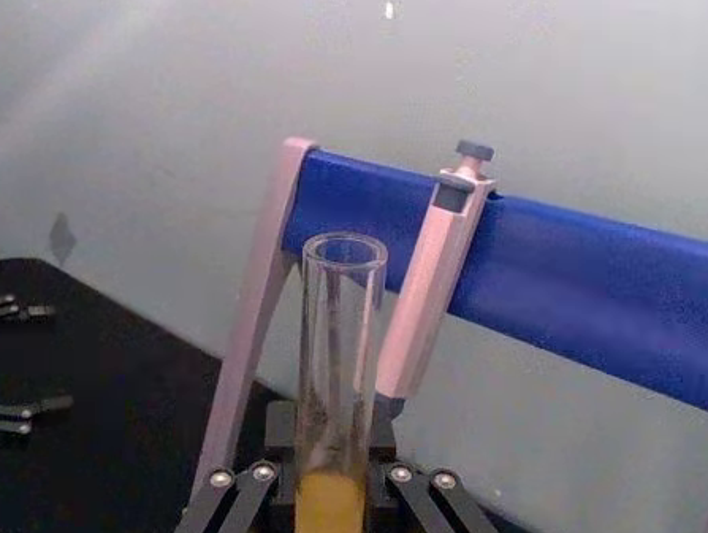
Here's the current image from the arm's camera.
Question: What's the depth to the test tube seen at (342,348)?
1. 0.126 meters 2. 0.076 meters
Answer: 1

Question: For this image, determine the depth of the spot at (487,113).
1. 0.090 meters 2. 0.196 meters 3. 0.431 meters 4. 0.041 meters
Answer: 3

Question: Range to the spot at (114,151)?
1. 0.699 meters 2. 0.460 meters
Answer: 1

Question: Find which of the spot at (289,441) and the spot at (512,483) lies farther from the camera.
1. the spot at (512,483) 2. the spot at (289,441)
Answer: 1

